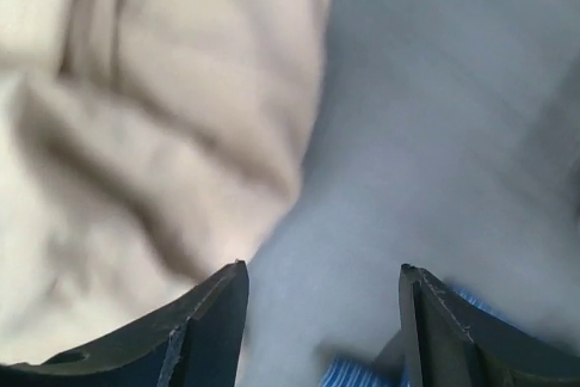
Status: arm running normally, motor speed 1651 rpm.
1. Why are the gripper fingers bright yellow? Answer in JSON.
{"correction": "The gripper fingers are not bright yellow; they are dark, nearly black."}
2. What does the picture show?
A blurry close-up of rumpled beige fabric on a grey surface, with dark gripper fingers and a bit of ridged blue material at the bottom edge.
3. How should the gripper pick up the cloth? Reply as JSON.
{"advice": "Pinch a raised fold gently, close the jaws, then lift slowly so it doesn't slip or snag."}
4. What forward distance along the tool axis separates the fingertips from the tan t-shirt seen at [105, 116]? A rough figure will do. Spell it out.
eighty-nine millimetres
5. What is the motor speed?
The motor speed is 1651 rpm.
